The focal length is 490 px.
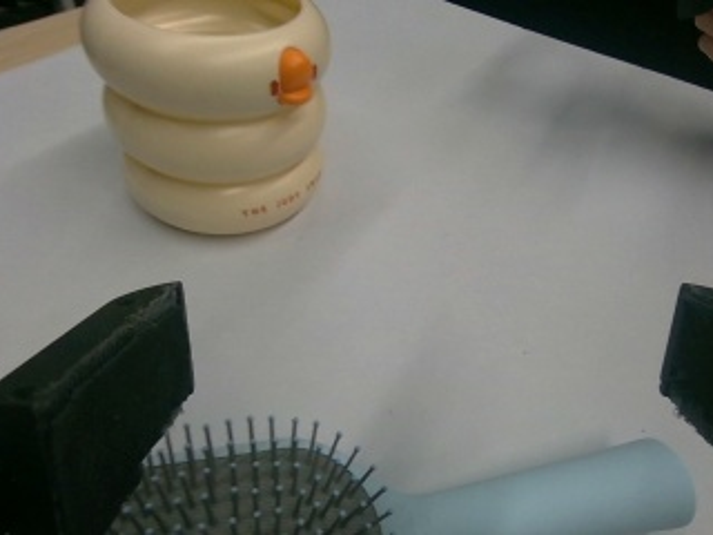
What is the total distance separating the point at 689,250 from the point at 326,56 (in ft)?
0.81

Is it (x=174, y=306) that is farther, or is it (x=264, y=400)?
(x=264, y=400)

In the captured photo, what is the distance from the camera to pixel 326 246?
0.26 metres

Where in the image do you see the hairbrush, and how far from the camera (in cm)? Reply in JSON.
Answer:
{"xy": [535, 502], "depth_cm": 16.4}

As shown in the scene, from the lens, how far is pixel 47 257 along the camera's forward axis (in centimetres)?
23.3

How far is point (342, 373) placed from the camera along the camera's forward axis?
0.21m

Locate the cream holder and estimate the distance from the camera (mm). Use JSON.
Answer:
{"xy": [210, 110], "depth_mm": 195}

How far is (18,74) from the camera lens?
33.4 cm

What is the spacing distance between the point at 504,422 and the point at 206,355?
129 millimetres

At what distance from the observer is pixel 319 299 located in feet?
0.77

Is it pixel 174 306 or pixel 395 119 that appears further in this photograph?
pixel 395 119

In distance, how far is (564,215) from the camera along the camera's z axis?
0.986ft

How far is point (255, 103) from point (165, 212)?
0.250 ft

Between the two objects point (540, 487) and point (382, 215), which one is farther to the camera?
point (382, 215)

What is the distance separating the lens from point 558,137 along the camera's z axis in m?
0.36

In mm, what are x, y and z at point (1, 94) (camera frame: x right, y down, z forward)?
(-224, -109, 317)

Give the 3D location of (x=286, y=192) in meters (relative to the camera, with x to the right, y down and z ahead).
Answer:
(-0.034, -0.037, 0.240)

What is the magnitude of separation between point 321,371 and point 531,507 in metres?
0.10

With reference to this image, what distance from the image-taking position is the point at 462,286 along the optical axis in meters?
0.25
